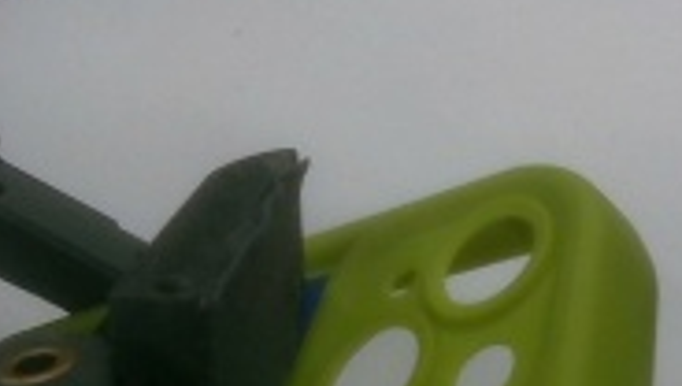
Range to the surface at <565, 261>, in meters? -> 0.084 m
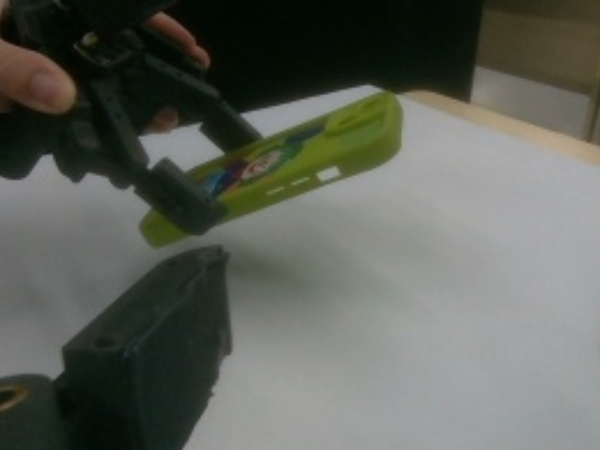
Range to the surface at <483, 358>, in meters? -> 0.241 m
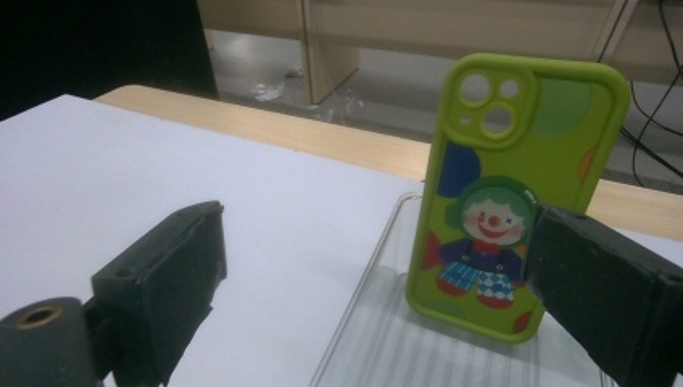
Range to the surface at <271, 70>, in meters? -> 2.223 m
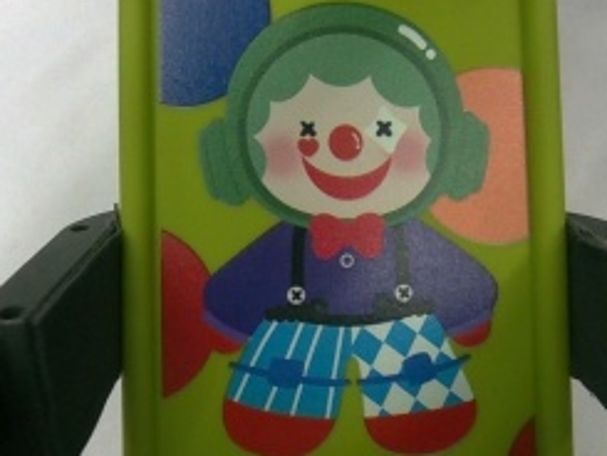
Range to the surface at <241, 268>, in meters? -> 0.082 m
